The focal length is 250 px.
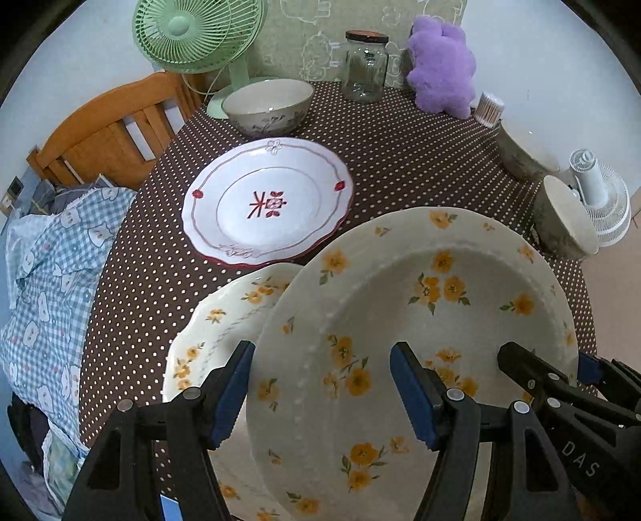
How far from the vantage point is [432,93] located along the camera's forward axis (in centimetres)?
31.7

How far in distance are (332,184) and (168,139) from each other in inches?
23.36

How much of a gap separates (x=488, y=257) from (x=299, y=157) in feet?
0.74

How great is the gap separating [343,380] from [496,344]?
9.8 centimetres

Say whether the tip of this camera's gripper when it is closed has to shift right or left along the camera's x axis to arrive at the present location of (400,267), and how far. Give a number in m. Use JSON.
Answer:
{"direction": "right", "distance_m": 0.038}

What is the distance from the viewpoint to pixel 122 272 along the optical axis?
224 mm

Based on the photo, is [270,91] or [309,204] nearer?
[309,204]

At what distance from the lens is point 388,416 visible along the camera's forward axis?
0.12 meters

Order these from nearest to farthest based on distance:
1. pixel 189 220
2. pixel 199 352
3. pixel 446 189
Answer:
pixel 199 352 < pixel 189 220 < pixel 446 189

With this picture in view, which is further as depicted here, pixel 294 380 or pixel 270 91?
pixel 270 91

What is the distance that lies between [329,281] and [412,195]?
8.17 inches

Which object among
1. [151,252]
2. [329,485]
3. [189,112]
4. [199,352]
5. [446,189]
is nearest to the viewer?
[329,485]

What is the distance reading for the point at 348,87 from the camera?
0.33m

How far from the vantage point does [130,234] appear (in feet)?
0.81

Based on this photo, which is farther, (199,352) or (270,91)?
(270,91)

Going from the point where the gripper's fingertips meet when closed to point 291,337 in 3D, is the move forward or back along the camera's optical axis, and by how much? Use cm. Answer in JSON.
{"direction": "back", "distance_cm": 2.5}

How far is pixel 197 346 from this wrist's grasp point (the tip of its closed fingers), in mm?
96

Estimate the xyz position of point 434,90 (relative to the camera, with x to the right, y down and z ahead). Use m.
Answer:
(0.199, -0.338, 0.310)

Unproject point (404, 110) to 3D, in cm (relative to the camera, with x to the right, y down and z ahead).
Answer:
(14.8, -30.7, 35.4)

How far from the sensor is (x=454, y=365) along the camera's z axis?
124 millimetres

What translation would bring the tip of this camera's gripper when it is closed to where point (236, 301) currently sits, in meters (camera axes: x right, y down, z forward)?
(-0.062, -0.019, 0.039)

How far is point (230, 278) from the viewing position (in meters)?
0.22

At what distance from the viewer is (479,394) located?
0.384ft

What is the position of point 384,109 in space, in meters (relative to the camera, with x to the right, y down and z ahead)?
(0.108, -0.298, 0.348)

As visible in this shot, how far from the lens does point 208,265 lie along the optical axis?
22.8 cm

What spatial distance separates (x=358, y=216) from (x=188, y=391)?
224 millimetres
